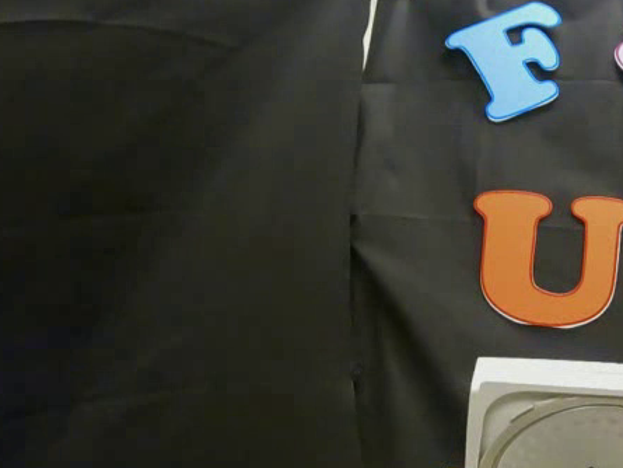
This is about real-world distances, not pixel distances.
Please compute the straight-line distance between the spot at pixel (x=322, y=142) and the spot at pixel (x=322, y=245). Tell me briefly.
About 243mm.
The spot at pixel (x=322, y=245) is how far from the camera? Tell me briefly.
911mm, roughly.
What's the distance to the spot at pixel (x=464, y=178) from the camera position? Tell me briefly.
873mm, roughly.
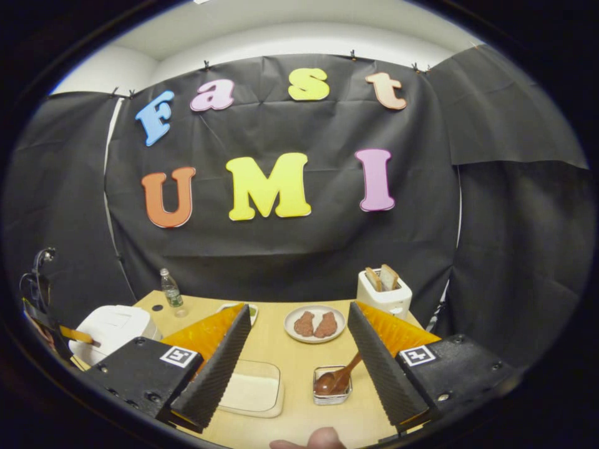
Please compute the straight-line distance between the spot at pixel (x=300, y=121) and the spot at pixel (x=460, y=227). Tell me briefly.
About 975mm.
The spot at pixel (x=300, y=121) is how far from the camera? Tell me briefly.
784mm, roughly.
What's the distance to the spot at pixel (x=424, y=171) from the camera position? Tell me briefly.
784mm, roughly.
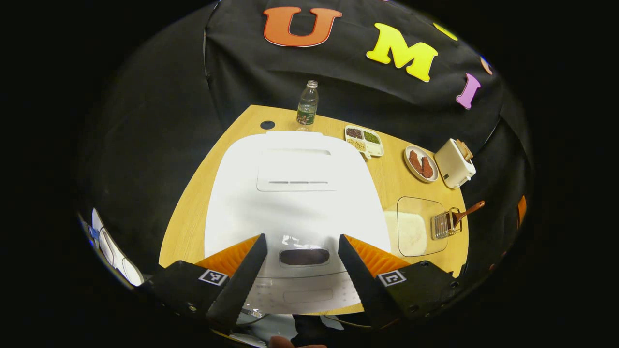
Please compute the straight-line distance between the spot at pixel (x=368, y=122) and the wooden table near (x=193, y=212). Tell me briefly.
About 815mm.
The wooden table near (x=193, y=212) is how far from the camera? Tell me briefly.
283mm, roughly.
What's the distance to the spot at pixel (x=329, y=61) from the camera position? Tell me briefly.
457mm, roughly.
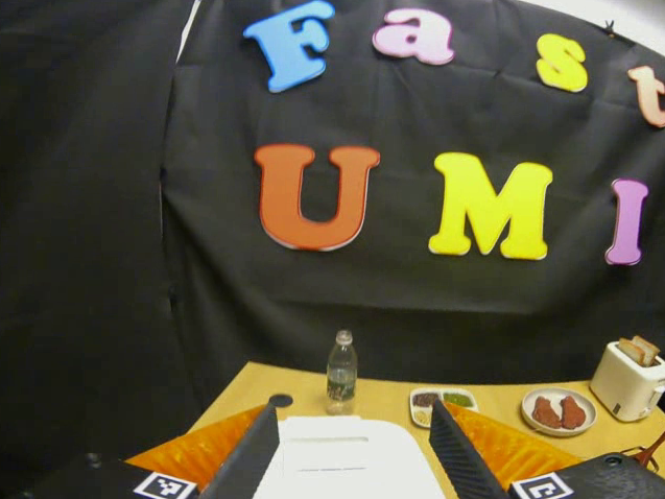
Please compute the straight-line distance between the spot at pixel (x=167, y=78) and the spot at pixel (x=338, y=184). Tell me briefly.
About 610mm.
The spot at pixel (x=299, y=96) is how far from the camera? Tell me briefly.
790mm, roughly.
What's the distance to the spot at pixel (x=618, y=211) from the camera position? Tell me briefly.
682mm, roughly.
